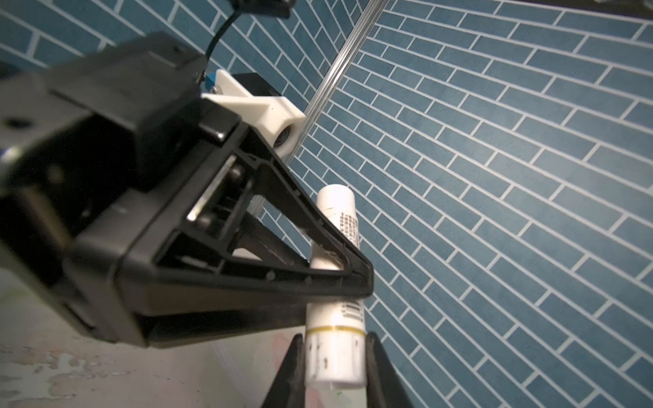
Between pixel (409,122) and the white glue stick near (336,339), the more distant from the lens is pixel (409,122).
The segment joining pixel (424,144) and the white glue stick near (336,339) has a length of 58 centimeters.
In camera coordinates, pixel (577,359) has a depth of 38 centimeters.
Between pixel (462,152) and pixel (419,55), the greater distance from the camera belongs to pixel (419,55).
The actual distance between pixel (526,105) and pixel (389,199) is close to 33 centimeters.
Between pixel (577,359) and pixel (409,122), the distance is 55 centimeters.
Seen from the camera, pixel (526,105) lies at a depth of 48 centimeters.
